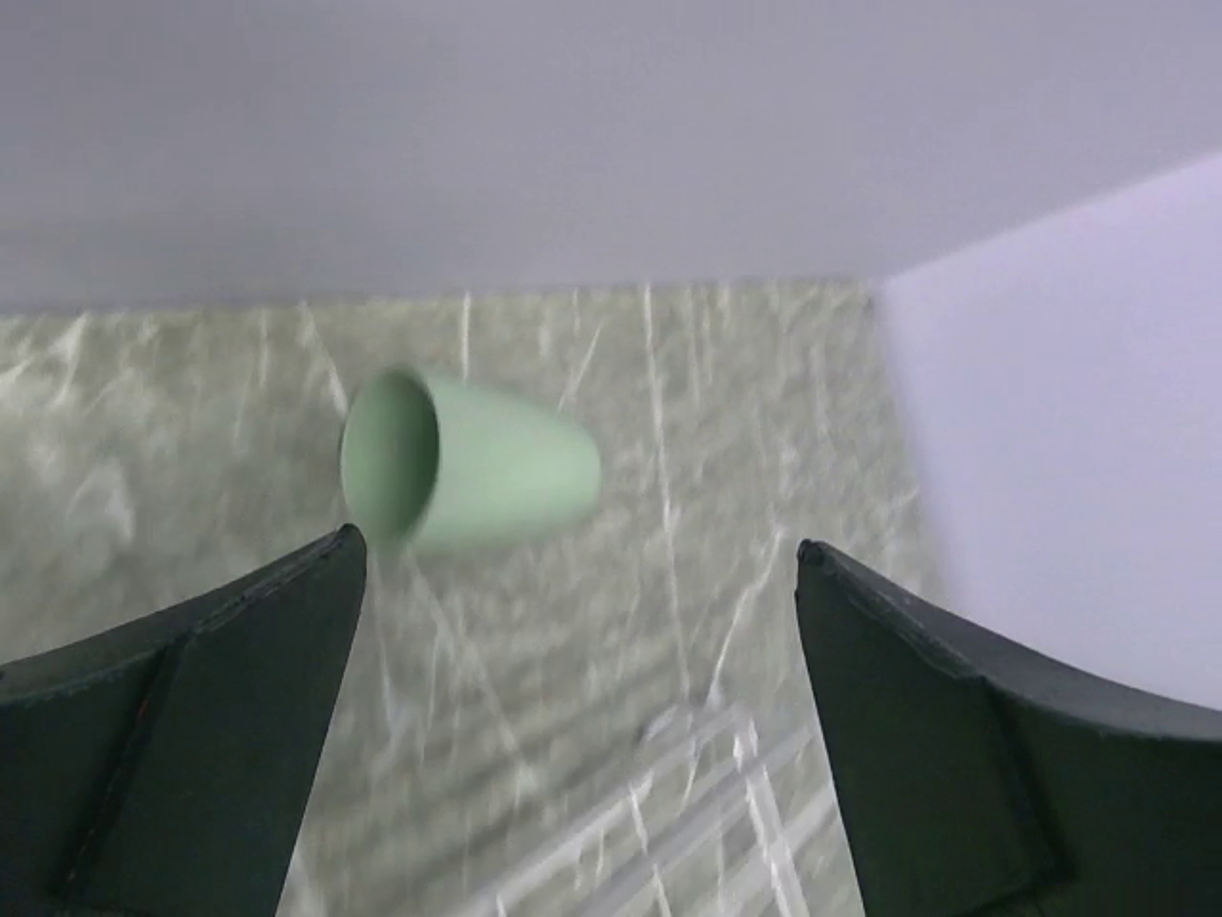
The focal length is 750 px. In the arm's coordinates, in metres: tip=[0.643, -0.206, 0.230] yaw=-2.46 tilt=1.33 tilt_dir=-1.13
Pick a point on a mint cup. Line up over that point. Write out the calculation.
Mint cup: at (451, 467)
Spot straight below the gripper: (226, 634)
Gap right in the image ≈ 0.046 m
Gap up in the image ≈ 0.061 m
Image right, in the arm's axes = (cos(yaw), sin(yaw)) = (cos(-2.46), sin(-2.46)) = (-0.777, -0.630)
Image up, in the arm's axes = (-sin(yaw), cos(yaw)) = (0.630, -0.777)
Move = gap right · image right + gap up · image up = 0.046 · (-0.777, -0.630) + 0.061 · (0.630, -0.777) = (0.003, -0.076) m
Target = tip + move = (0.643, -0.206) + (0.003, -0.076) = (0.646, -0.282) m
Length of the move = √(0.003² + (-0.076)²) = 0.076 m
Lined up before the move (within 0.02 m)? 0.076 ≥ 0.02, so no
